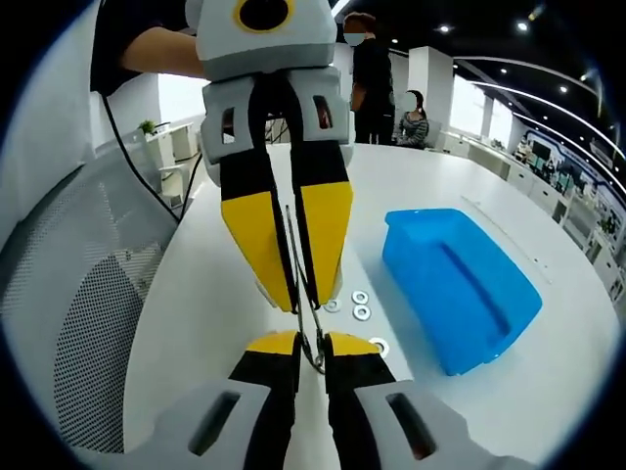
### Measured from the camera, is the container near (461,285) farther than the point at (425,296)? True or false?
true

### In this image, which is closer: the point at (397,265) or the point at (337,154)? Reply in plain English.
Of the point at (397,265) and the point at (337,154), the lower depth value goes to the point at (337,154).

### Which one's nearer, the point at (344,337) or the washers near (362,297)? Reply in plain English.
Of the point at (344,337) and the washers near (362,297), the one in front from the camera's view is the point at (344,337).

